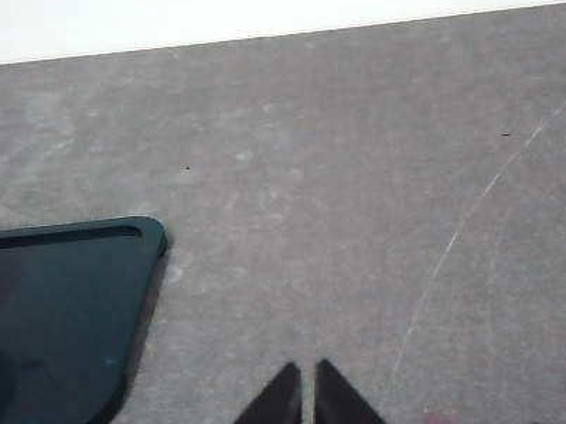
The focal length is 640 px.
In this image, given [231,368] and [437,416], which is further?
[231,368]

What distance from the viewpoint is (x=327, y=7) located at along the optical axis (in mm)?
665

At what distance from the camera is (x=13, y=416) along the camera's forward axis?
0.271 m

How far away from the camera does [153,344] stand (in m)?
0.303

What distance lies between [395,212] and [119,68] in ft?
1.268

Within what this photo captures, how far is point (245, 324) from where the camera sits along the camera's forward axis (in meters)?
0.307

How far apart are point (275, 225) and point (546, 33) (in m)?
0.377

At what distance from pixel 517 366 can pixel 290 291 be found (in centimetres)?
11.4

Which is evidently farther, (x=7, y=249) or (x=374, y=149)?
(x=374, y=149)

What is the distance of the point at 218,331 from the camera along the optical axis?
1.002ft

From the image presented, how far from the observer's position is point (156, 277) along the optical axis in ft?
1.139

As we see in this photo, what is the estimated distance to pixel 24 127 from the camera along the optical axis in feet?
1.792

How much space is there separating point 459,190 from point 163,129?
245 mm

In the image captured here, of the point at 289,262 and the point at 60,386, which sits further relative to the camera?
the point at 289,262

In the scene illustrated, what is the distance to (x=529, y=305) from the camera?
29.3 cm

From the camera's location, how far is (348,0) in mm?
662

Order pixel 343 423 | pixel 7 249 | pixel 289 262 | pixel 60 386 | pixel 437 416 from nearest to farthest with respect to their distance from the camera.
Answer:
pixel 343 423 → pixel 437 416 → pixel 60 386 → pixel 289 262 → pixel 7 249

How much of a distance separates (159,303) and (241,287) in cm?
4.3

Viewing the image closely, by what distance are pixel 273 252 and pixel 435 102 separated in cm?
21.8

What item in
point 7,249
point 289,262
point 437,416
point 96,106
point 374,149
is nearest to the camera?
point 437,416

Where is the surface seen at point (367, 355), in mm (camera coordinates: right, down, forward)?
(37, 64, 280)

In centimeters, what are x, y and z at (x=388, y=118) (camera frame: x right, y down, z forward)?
(8.0, -7.2, 48.4)

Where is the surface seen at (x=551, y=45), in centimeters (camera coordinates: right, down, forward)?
(24.0, -14.9, 57.0)
